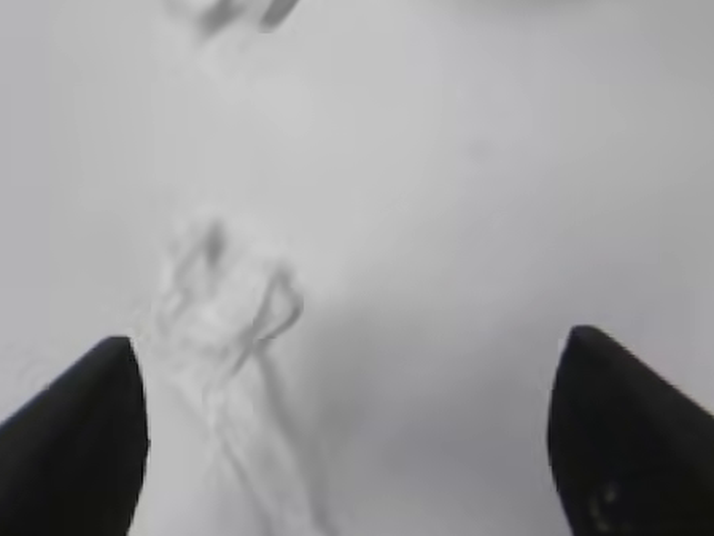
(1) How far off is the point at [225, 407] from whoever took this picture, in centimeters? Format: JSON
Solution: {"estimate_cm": 24.9}
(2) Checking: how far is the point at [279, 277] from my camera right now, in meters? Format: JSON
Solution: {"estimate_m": 0.243}
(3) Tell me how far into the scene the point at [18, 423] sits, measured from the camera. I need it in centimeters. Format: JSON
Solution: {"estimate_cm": 9.2}
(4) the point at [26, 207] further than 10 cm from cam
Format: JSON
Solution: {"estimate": true}
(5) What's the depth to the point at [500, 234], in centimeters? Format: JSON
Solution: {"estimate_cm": 23.5}
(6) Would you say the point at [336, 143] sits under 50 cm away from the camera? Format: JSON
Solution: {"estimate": true}
